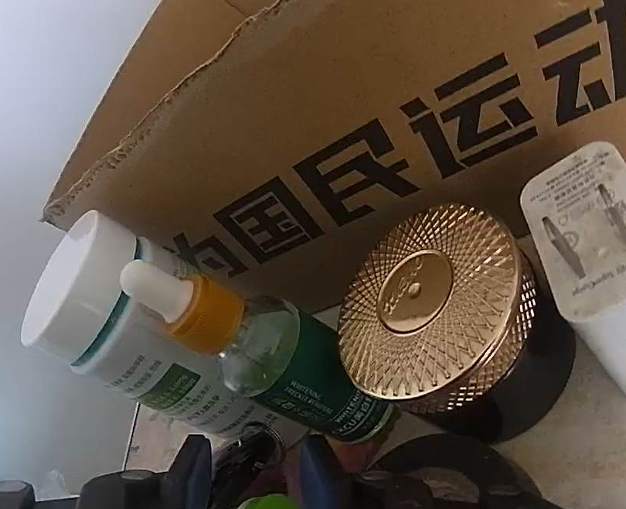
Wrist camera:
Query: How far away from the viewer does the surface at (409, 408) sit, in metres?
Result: approximately 0.14 metres
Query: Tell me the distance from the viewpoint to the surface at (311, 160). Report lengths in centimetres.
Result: approximately 17 centimetres
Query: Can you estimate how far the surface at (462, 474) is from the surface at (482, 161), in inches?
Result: approximately 3 inches
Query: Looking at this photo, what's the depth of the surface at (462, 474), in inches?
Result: approximately 5 inches
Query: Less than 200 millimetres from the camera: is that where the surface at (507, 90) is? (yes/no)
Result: yes
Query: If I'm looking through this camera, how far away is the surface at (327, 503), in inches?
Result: approximately 4 inches
